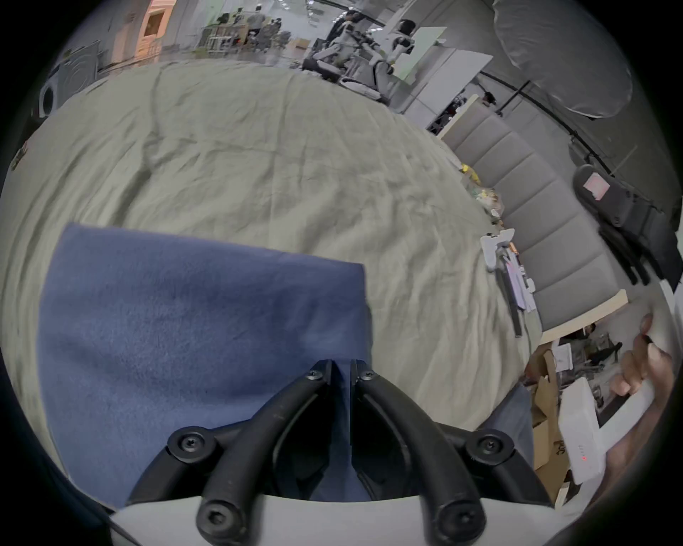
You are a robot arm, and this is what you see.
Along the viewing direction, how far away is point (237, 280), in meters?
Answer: 0.120 m.
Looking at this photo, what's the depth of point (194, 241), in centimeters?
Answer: 11.6 cm.
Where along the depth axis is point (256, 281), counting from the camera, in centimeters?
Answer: 12.5 cm.
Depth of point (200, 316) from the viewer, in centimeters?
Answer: 10.4 cm.
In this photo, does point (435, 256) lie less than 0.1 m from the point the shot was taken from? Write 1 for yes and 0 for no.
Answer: 0
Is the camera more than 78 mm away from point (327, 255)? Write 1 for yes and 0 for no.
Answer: 1
